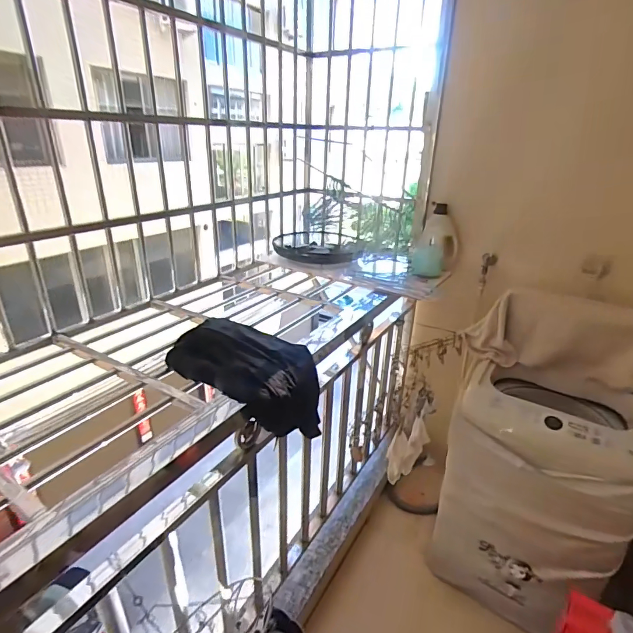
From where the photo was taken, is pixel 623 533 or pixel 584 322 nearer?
pixel 623 533

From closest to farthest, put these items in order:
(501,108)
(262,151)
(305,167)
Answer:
(501,108) < (262,151) < (305,167)

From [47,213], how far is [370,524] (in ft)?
5.711

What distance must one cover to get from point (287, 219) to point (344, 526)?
1.384 meters

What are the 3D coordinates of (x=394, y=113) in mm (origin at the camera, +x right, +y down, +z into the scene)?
(341, -884, 1725)

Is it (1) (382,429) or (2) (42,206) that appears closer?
(2) (42,206)

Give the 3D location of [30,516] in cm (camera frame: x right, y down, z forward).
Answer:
(-48.8, 34.0, 67.5)

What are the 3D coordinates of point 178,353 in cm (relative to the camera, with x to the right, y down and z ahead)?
(-35.3, 9.4, 101.1)

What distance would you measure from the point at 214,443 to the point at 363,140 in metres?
1.513

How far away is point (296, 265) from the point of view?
74.52 inches

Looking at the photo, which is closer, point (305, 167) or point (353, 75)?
point (353, 75)

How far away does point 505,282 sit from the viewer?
1682 mm

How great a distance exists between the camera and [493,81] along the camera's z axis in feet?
4.929

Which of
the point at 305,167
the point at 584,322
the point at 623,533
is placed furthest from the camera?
the point at 305,167

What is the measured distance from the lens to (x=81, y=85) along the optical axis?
41.75 inches

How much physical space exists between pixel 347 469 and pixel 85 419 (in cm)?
108.9

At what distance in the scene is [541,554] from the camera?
127.8cm

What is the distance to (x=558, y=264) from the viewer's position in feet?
5.202

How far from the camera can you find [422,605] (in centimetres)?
148.2

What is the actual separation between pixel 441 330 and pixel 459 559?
0.910 metres

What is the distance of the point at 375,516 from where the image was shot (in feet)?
6.060

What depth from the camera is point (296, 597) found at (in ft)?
4.435

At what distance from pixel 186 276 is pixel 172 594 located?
1002 mm
